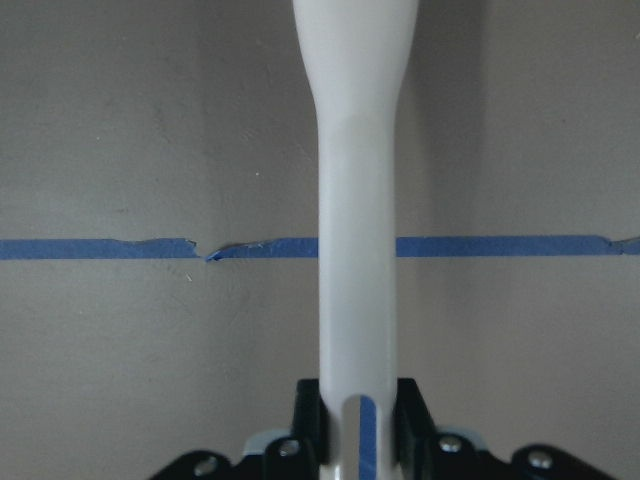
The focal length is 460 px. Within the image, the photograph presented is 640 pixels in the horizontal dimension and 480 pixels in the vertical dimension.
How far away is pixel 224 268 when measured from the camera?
0.218m

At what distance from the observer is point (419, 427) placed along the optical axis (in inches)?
4.90

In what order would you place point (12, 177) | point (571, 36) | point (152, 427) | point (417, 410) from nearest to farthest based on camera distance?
1. point (417, 410)
2. point (571, 36)
3. point (12, 177)
4. point (152, 427)

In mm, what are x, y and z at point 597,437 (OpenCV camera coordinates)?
(144, 107, 244)

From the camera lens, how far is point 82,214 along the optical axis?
212 mm

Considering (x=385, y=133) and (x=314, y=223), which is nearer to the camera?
(x=385, y=133)

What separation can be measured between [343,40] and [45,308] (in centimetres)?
19.4

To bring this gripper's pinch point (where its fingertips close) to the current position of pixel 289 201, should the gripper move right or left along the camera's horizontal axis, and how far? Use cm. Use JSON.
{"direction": "left", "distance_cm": 2.7}

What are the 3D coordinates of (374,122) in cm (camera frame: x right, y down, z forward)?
(1.5, -3.4, 13.9)

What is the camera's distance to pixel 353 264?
140mm

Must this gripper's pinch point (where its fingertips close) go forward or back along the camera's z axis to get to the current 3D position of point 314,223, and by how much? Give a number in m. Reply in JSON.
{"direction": "forward", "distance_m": 0.051}

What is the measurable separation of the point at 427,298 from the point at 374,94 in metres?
0.115

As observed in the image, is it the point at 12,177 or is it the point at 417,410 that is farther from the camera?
the point at 12,177

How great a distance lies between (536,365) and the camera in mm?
231

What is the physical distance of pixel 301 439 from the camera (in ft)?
0.382

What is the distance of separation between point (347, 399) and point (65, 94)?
0.169m

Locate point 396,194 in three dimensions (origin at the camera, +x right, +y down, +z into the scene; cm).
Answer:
(3.1, -1.9, 20.5)

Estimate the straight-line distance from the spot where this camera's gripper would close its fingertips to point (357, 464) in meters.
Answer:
0.113

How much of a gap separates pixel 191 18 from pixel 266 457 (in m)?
0.163

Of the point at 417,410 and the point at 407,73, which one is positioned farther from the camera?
the point at 407,73

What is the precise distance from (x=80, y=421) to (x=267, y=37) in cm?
21.9

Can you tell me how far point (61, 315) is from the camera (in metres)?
0.228

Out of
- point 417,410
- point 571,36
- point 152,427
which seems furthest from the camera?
point 152,427

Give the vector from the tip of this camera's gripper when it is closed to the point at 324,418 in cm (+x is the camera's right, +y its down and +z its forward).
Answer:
(-1.1, -0.6, -2.1)

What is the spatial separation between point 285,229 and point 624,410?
0.199 metres

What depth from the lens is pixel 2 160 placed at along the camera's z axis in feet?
0.670

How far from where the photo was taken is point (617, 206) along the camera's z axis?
20.4 centimetres
